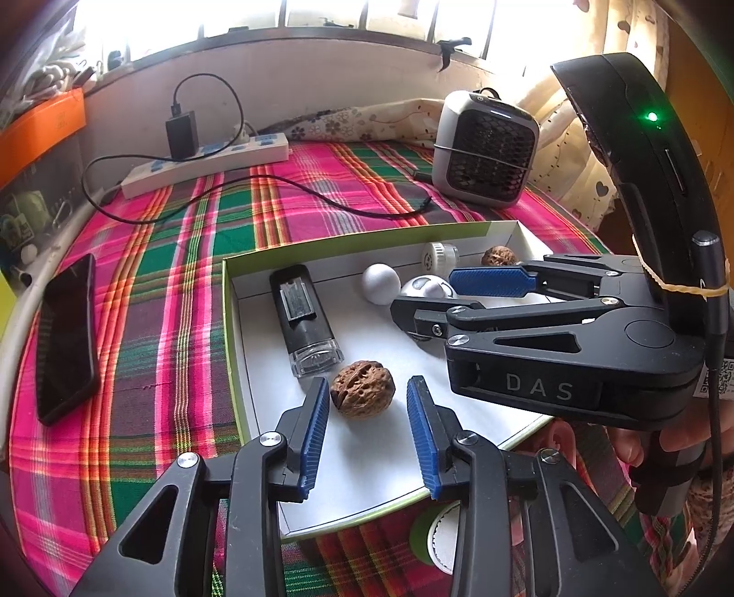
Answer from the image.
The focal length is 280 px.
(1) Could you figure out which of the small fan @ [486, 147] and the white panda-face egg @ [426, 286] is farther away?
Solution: the small fan
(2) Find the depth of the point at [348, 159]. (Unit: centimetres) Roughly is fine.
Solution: Close to 36 cm.
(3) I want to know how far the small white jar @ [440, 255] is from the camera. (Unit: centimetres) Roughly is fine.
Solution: I'd estimate 18 cm.
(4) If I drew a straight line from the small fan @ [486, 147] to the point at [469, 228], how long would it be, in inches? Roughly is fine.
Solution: About 5 in, straight-line.
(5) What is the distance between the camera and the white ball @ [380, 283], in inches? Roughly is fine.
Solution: Roughly 7 in.
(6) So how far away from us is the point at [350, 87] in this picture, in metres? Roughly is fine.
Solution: The point at [350, 87] sits about 0.38 m away.
